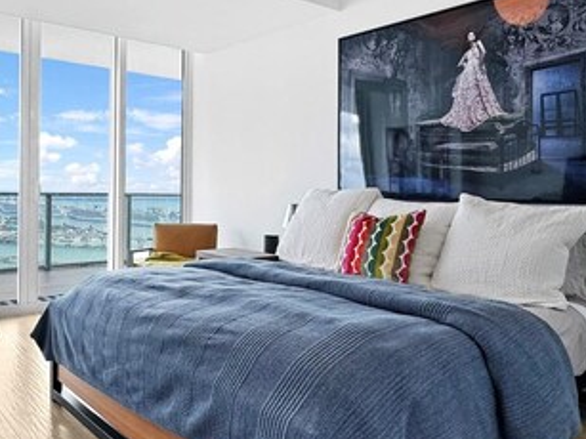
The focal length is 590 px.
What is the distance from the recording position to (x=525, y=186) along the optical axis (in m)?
3.32

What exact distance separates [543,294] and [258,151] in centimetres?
281

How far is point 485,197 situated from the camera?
11.4 feet

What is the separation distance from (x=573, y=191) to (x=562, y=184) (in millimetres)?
64

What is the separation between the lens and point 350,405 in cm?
146

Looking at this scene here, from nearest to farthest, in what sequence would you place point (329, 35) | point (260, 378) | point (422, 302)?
1. point (260, 378)
2. point (422, 302)
3. point (329, 35)

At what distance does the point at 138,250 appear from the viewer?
492 centimetres

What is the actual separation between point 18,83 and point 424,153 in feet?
10.4

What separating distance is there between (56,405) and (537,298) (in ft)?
7.14

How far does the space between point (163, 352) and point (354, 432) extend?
75 cm

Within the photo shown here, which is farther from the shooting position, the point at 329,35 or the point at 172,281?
the point at 329,35

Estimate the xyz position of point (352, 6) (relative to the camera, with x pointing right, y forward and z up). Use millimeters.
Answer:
(397, 4166, 1506)

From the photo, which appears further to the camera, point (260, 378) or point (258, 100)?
point (258, 100)

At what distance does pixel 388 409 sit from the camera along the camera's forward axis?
149cm

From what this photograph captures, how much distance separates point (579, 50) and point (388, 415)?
2.41 meters

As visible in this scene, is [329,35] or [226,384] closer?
[226,384]

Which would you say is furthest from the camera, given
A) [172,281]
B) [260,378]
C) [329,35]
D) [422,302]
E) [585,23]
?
[329,35]

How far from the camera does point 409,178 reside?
381cm

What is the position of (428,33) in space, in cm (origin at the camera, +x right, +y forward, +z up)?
(81, 371, 115)

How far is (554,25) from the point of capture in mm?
3192

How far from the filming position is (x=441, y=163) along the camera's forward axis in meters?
3.66

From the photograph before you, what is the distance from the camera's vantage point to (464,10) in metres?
3.53

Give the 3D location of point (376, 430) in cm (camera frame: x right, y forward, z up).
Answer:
(19, 145, -50)
